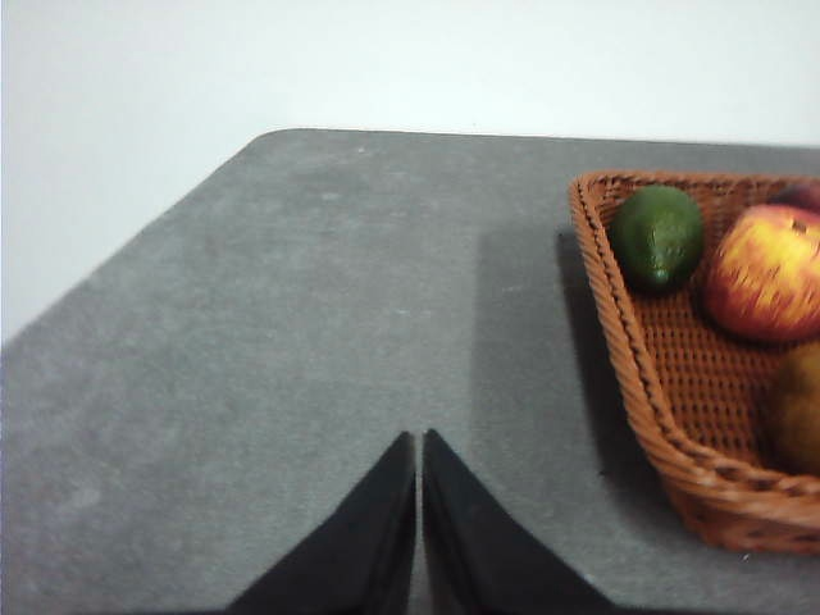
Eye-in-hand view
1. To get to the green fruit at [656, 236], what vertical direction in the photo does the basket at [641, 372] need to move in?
up
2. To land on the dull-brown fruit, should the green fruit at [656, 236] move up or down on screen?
down
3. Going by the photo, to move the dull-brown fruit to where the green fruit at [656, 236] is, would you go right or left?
left
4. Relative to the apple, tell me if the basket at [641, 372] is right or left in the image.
left
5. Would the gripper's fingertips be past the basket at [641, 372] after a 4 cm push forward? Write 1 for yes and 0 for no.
0
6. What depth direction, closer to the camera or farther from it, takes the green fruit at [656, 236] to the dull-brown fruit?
closer
